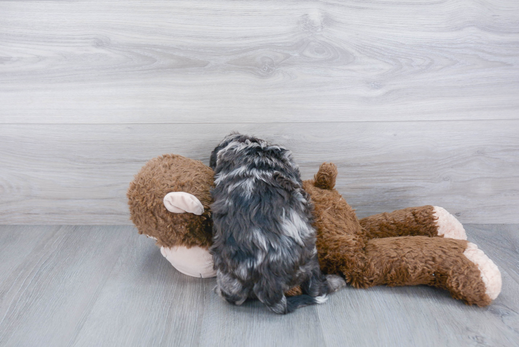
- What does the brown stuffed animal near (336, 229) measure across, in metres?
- Roughly 0.202 m.
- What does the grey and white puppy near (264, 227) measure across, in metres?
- Roughly 0.143 m.
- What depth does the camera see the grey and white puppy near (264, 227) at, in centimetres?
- Roughly 67.1 cm.
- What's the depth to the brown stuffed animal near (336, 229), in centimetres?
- Roughly 76.4 cm.
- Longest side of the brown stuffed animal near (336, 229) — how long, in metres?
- Roughly 0.580 m.
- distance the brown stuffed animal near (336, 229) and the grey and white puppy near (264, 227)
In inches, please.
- Roughly 5.8 in.
